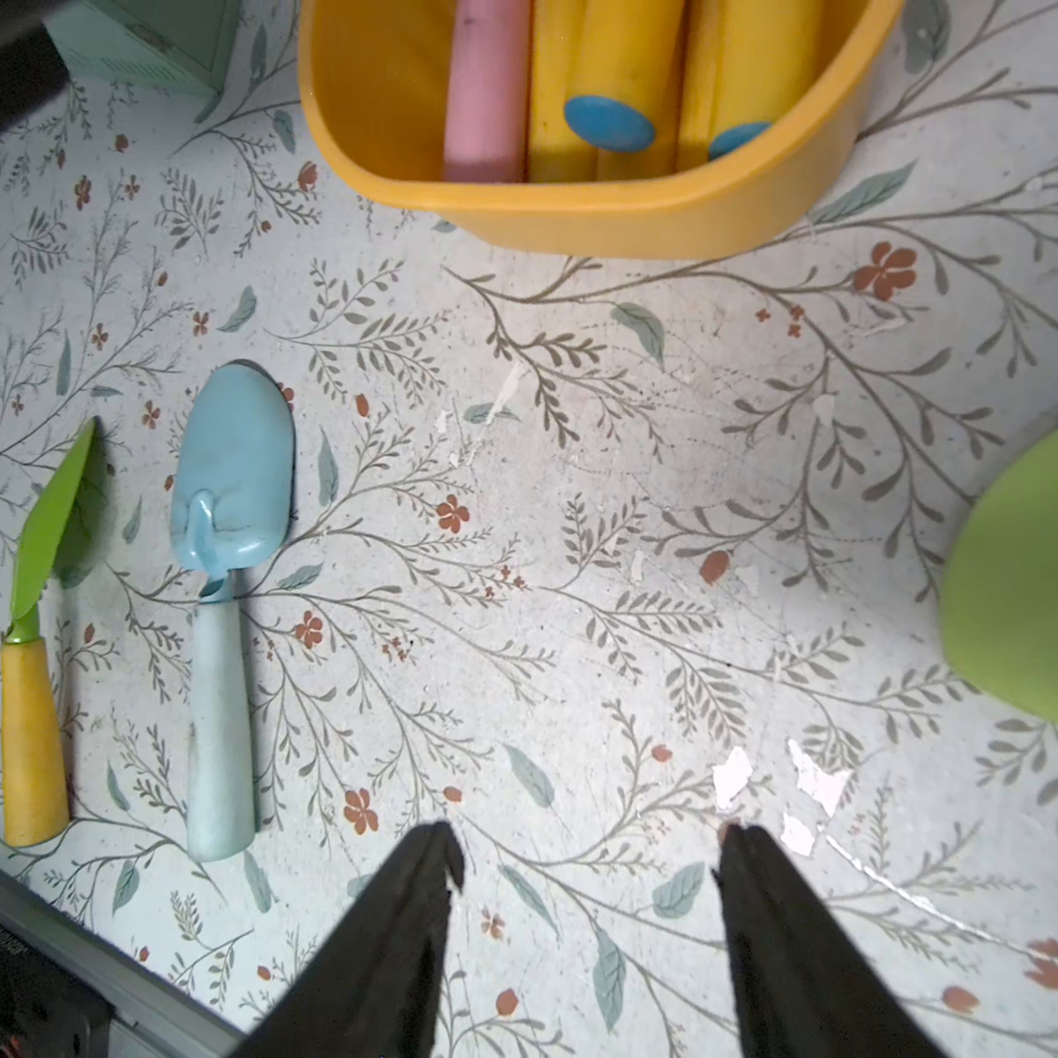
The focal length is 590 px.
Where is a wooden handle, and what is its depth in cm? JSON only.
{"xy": [35, 750], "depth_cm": 30.9}
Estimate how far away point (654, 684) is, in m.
0.200
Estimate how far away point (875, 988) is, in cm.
6.2
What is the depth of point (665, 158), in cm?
17.6
